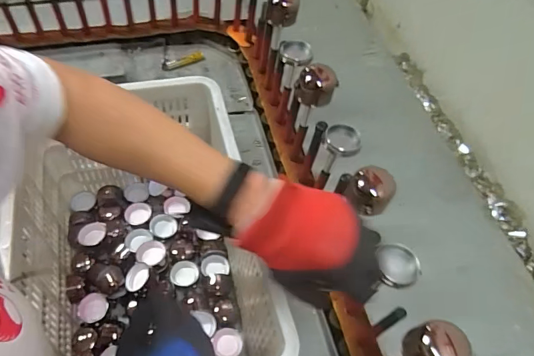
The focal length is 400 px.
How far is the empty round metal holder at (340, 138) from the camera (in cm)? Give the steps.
Edge pixels: (323, 141), (361, 141)
True size ≈ 5.3 cm
Size in the image = 361 - 323 = 38 px
Distance from the camera = focal length · true size / size in the image = 400 · 5.3 / 38 = 55.8 cm
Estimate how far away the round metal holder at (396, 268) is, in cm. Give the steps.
Edge pixels: (398, 243), (398, 288)
True size ≈ 5.4 cm
Size in the image = 288 - 243 = 45 px
Distance from the camera = focal length · true size / size in the image = 400 · 5.4 / 45 = 48.0 cm
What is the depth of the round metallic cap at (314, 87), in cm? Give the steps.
Edge pixels: (316, 62), (316, 107)
True size ≈ 6.8 cm
Size in the image = 107 - 62 = 45 px
Distance from the camera = focal length · true size / size in the image = 400 · 6.8 / 45 = 60.4 cm
